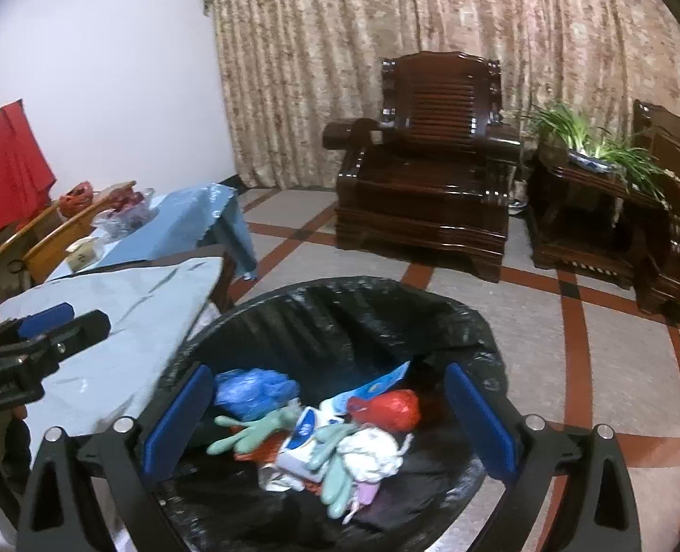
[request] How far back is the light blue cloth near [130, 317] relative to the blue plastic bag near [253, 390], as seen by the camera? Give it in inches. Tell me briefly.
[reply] Close to 3.1in.
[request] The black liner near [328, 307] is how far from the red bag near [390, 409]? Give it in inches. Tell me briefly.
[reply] About 6.0in, straight-line.
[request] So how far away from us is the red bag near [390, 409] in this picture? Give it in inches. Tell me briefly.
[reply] 10.9in or so.
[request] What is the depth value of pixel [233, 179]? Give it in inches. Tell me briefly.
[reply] Close to 100.3in.
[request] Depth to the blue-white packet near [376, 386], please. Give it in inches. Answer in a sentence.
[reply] The camera is 13.7in from the blue-white packet near [376, 386].
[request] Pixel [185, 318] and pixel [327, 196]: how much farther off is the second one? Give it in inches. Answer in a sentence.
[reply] It's 70.0in deeper.
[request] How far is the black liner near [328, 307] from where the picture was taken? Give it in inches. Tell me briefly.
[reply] Roughly 14.7in.
